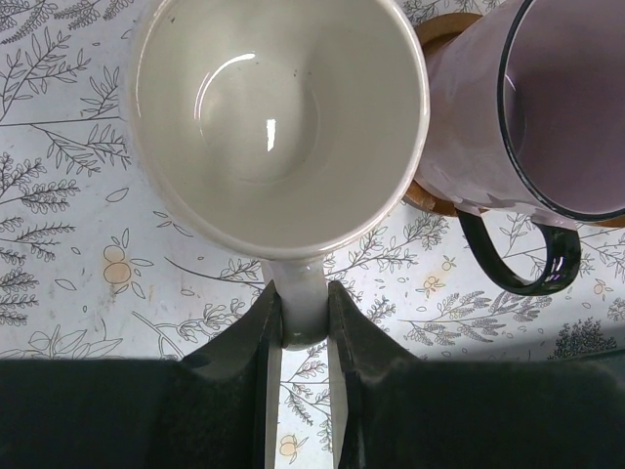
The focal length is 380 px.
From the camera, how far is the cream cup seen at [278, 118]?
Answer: I'd say 14.4 centimetres.
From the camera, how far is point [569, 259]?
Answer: I'd say 14.4 centimetres.
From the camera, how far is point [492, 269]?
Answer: I'd say 17.6 centimetres.
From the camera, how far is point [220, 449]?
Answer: I'd say 5.3 centimetres.
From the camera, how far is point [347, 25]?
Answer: I'd say 11.3 centimetres.
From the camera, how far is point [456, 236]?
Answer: I'd say 23.0 centimetres.
